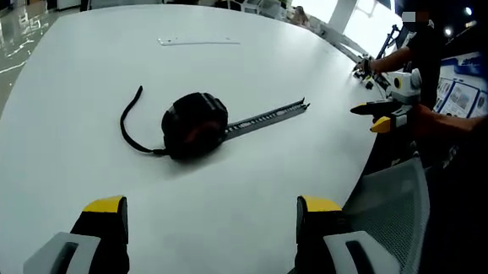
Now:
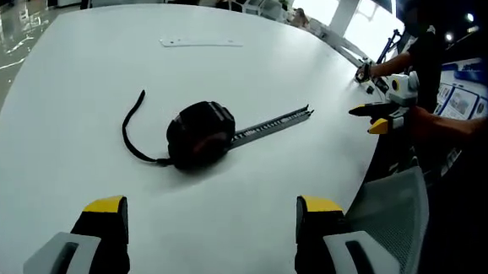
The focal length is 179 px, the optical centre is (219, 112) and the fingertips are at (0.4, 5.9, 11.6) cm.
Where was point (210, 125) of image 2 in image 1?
[203, 115]
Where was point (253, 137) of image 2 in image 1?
[248, 129]
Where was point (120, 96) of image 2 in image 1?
[118, 92]
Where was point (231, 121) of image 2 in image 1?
[224, 112]
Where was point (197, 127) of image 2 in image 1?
[190, 117]
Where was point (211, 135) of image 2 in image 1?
[203, 124]
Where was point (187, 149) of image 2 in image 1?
[181, 139]
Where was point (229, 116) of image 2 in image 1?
[221, 107]
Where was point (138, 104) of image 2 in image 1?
[136, 99]
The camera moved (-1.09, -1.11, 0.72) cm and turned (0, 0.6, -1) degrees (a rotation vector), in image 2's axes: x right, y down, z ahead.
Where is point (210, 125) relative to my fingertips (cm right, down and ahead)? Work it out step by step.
In image 1: (203, 115)
Lens distortion: small
Corrected for the turn = (203, 115) rotated by (0, -0.6, 1) degrees = (201, 115)
Parallax in y = 115 - 125 = -10 px
Pixels from centre = 115 - 112 = 3 px
Depth = (focal length · move down - pixels from centre · move ahead) / parallax = (179 · (-1.11) - 3 · 0.72) / (-10) = (-198.69 - 2.16) / (-10) = -200.85 / (-10) = 20.1 cm
Right of the camera = (x - centre x) · depth / focal length = (210 - 219) · 20.1 / 179 = -1.0 cm
Down from the camera = (y - centre y) · depth / focal length = (125 - 112) · 20.1 / 179 = 1.5 cm
From the fingertips = (right, down, depth) - fingertips = (-1.0, 1.5, 20.1) - (0.4, 5.9, 11.6) = (-1.4, -4.4, 8.5) cm
Between the fingers? no
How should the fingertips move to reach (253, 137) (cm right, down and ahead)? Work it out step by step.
In image 1: (248, 129)
Lens distortion: small
Corrected for the turn = (248, 129) rotated by (0, -0.6, 1) degrees = (246, 129)
Parallax in y = 129 - 137 = -8 px, too small to triangulate
Depth ≈ 30.2 cm
Right of the camera = (x - centre x) · depth / focal length = (253 - 219) · 30.2 / 179 = 5.7 cm
Down from the camera = (y - centre y) · depth / focal length = (137 - 112) · 30.2 / 179 = 4.2 cm
From the fingertips = (right, down, depth) - fingertips = (5.7, 4.2, 30.2) - (0.4, 5.9, 11.6) = (5.3, -1.7, 18.6) cm
Between the fingers? no
